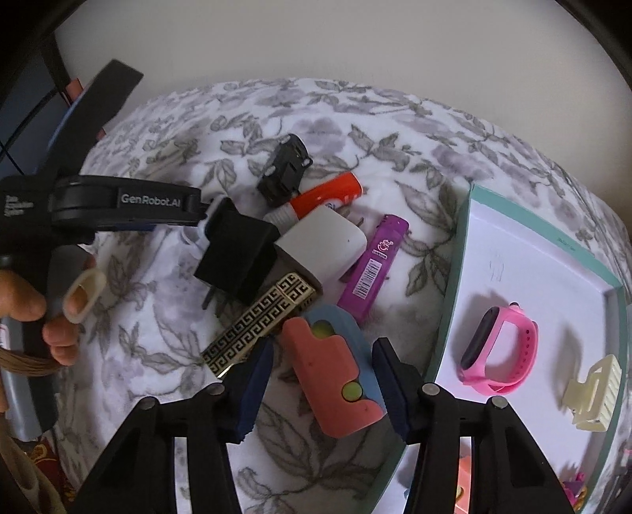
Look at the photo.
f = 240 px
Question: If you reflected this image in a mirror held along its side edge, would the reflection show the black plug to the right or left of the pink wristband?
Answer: right

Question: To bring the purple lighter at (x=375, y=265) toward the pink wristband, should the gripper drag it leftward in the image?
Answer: no

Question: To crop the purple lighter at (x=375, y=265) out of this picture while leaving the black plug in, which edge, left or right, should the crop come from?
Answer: right

